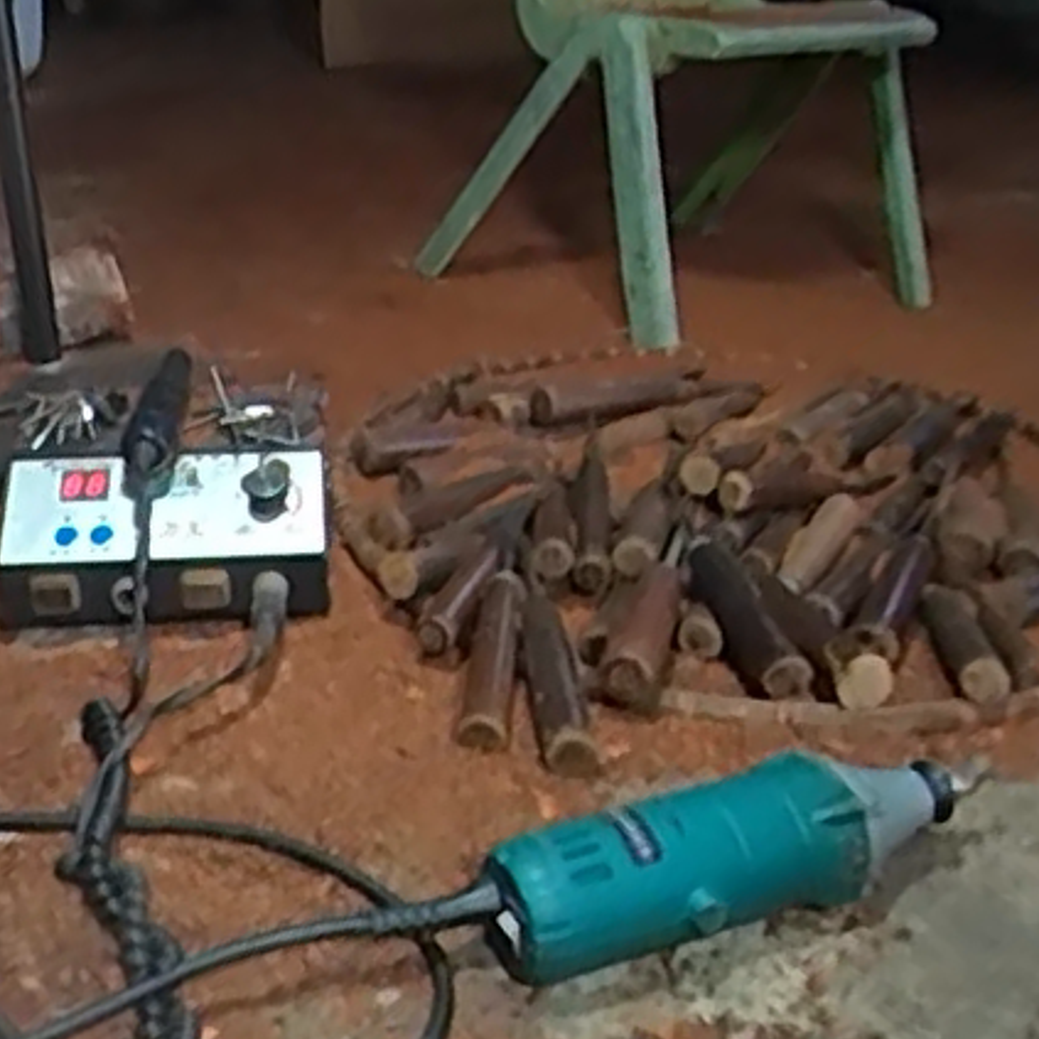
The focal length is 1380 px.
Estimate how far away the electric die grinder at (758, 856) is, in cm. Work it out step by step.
Edges: (491, 921), (972, 788)
Real span ~ 19.2 cm
Span in the image = sqrt((972 - 491)**2 + (921 - 788)**2) = 499 px
Depth = focal length * real span / span in the image = 1380 * 19.2 / 499 = 53.1 cm
